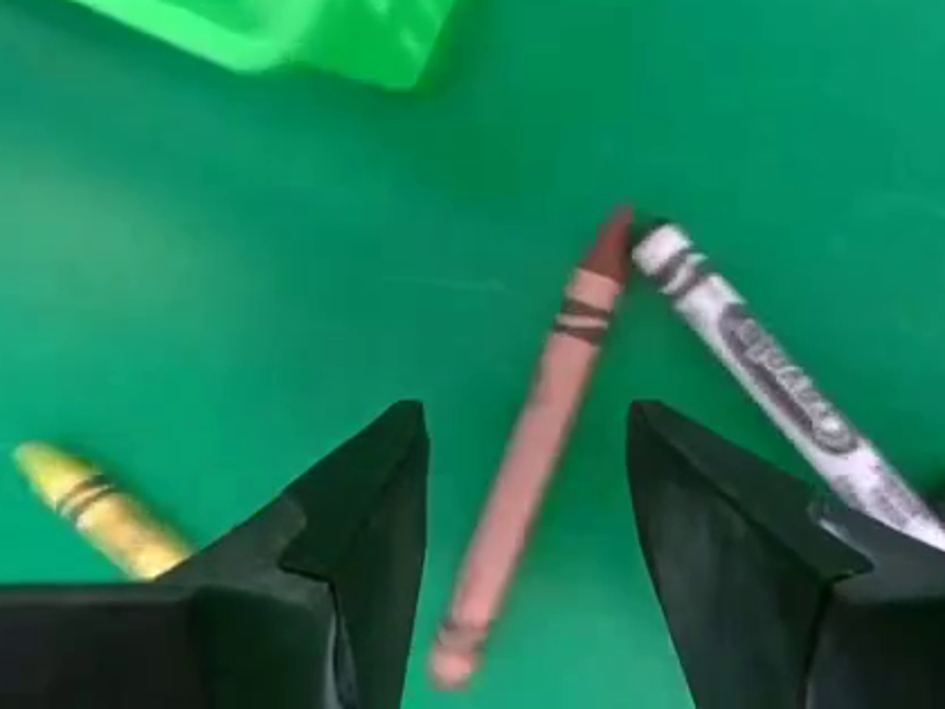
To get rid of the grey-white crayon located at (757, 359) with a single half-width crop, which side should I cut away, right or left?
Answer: right
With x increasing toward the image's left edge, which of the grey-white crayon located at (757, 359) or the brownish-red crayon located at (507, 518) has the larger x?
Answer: the brownish-red crayon
